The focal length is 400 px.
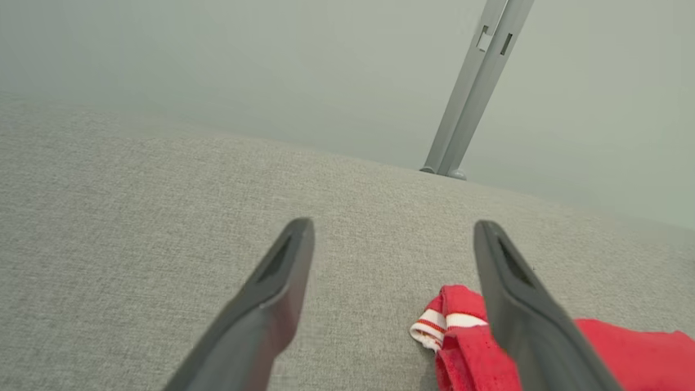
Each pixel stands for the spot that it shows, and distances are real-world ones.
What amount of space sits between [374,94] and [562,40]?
12.82 inches

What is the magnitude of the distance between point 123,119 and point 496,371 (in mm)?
373

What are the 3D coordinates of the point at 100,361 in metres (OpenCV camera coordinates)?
(-0.110, 0.074, 0.179)

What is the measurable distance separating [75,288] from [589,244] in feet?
1.365

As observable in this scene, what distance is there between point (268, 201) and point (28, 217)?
0.475 feet

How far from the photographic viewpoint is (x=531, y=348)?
69 millimetres

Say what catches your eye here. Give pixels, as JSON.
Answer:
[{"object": "garment", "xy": [638, 387]}]

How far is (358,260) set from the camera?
272 millimetres

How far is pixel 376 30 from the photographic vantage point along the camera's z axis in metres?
0.631

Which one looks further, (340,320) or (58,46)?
(58,46)

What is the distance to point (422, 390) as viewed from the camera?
19.9 cm

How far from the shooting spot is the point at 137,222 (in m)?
0.257

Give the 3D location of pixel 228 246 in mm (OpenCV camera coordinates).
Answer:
(-74, 32, 255)

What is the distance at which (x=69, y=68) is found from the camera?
0.652m

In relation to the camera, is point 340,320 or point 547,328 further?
point 340,320

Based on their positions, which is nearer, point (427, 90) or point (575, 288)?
point (575, 288)

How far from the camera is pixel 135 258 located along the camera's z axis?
0.762 feet

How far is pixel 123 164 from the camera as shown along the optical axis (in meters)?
0.309
